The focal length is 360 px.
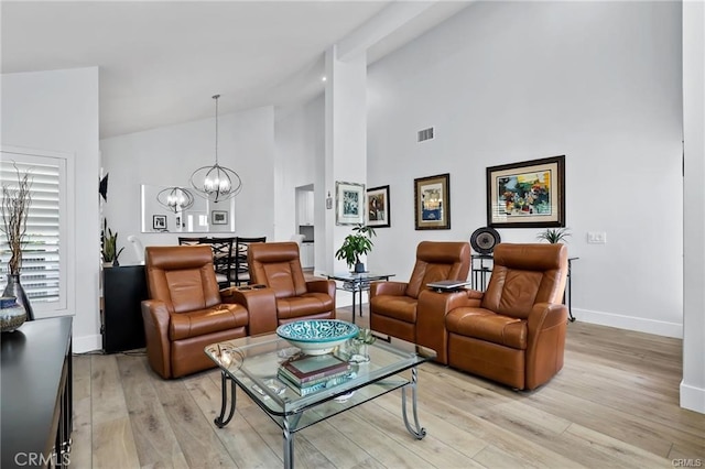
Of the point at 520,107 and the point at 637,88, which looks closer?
the point at 637,88

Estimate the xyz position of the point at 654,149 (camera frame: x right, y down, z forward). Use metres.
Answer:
(3.25, -0.92, 3.86)

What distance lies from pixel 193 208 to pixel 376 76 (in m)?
4.58

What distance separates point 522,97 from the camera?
4906mm

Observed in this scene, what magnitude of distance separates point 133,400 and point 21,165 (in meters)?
2.31

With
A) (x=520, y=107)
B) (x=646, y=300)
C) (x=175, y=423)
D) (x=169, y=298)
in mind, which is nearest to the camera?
(x=175, y=423)

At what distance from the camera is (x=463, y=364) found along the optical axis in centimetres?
284

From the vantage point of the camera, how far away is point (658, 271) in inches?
152

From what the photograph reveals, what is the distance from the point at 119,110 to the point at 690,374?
662 cm

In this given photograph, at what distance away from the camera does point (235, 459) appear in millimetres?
1818

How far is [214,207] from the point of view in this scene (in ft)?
25.0

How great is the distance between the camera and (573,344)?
3.59 meters

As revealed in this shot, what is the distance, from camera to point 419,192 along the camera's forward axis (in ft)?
20.6

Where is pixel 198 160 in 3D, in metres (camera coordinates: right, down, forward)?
(-3.13, -1.51, 7.30)

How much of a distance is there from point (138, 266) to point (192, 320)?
113 centimetres

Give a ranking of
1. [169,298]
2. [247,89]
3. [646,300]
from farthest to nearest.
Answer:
[247,89] > [646,300] > [169,298]

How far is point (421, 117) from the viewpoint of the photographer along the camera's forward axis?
6254 mm

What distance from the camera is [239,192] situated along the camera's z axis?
301 inches

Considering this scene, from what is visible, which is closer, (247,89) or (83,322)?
(83,322)

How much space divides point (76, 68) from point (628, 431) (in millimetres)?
5133

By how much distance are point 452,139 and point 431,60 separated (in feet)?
4.85

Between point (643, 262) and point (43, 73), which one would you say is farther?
point (643, 262)

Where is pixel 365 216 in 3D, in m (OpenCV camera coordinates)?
(0.20, -0.29, 5.78)
